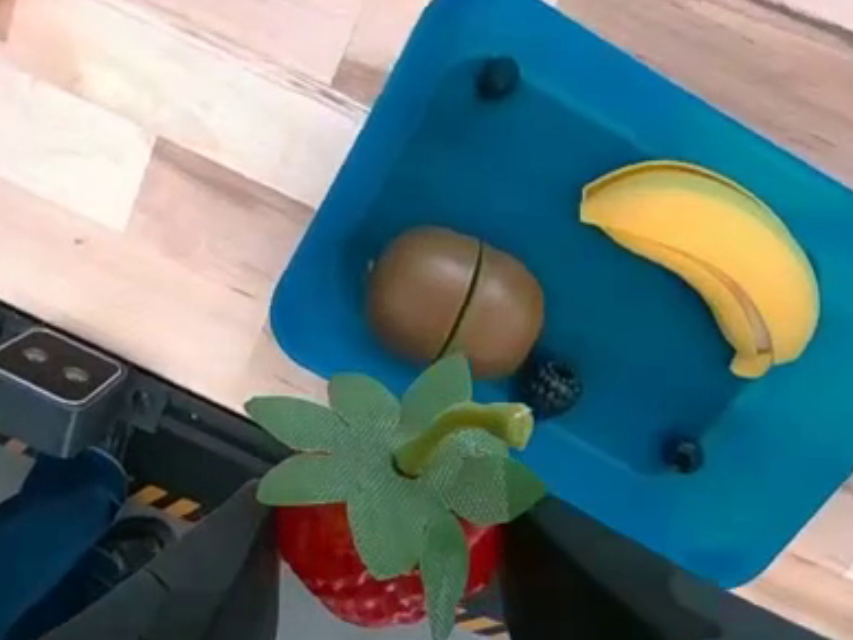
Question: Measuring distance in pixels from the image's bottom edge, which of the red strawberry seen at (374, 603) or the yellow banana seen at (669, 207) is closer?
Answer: the red strawberry

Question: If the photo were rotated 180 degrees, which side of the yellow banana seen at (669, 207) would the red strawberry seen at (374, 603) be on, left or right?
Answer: right

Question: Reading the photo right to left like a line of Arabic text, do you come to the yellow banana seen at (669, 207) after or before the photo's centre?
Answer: before

